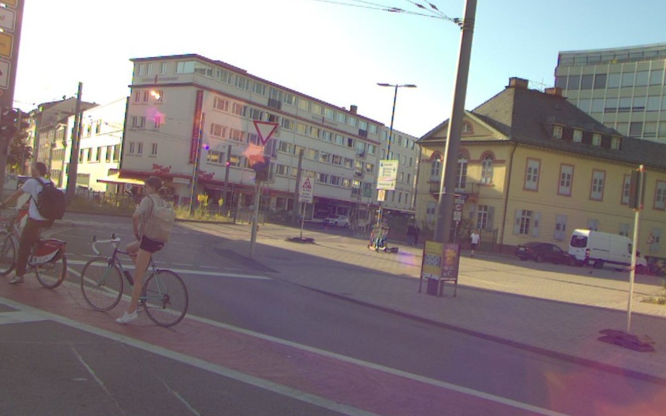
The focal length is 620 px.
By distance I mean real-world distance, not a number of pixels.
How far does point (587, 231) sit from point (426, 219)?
46.1 ft

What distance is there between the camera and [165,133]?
6650 cm

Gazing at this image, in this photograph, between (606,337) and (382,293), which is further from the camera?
(382,293)

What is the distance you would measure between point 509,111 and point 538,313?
144 ft

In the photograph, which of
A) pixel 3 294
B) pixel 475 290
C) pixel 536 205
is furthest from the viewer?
pixel 536 205

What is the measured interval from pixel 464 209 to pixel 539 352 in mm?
45137

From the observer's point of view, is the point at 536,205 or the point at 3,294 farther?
the point at 536,205

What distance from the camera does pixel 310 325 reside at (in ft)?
30.0

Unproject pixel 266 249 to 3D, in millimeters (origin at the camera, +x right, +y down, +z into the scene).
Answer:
(-2635, 1571, 24108)

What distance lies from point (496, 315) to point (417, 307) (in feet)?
5.40

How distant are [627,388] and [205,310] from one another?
19.0 ft

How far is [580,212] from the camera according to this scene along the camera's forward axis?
54.4 metres

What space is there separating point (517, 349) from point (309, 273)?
27.6ft

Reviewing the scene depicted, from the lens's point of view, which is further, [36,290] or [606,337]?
[606,337]

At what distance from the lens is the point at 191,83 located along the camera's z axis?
64764 mm

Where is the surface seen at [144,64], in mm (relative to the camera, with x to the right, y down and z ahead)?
(-21257, -15571, 69221)

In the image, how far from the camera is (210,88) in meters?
66.8

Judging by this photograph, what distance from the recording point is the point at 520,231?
5209 cm

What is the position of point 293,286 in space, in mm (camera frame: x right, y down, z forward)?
(-919, 1711, 14064)

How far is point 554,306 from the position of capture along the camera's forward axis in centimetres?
1573

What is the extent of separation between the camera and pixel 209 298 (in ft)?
34.0

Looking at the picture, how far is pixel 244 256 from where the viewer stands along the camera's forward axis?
20744mm

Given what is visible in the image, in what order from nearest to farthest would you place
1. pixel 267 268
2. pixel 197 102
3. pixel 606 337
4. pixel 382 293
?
pixel 606 337, pixel 382 293, pixel 267 268, pixel 197 102
